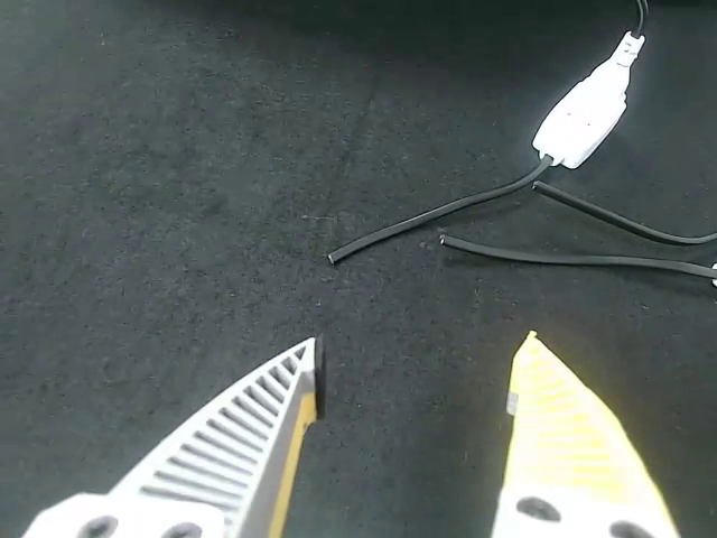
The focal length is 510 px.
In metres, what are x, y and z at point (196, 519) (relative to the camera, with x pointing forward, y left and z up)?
(0.072, 0.021, -0.036)

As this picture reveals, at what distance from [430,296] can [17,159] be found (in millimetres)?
214

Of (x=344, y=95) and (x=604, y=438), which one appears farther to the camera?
(x=344, y=95)

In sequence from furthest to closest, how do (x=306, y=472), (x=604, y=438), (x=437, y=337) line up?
(x=437, y=337)
(x=306, y=472)
(x=604, y=438)

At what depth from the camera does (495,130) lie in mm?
284

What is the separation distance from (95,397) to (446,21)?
0.292m

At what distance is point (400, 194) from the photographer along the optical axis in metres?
0.258

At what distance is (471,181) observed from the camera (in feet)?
0.870

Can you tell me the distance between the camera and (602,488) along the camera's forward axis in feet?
0.261

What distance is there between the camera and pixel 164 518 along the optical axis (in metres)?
0.072

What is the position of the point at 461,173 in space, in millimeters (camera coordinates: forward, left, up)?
(267, -60, 47)

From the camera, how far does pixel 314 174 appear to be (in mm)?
261

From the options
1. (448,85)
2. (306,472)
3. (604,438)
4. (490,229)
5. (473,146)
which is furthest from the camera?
(448,85)

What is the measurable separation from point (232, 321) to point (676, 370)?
19.3 centimetres

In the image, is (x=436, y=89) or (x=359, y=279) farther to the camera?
(x=436, y=89)

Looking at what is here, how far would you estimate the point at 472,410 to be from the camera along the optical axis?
0.207 meters

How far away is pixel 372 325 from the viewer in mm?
222

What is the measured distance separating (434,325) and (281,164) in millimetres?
114

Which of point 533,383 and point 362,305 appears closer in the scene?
point 533,383

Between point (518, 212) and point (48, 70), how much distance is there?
0.268m

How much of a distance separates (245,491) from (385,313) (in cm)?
14.9

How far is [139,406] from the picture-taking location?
20.0 centimetres

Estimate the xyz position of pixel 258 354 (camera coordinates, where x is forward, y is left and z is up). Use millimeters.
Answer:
(213, 37, -38)
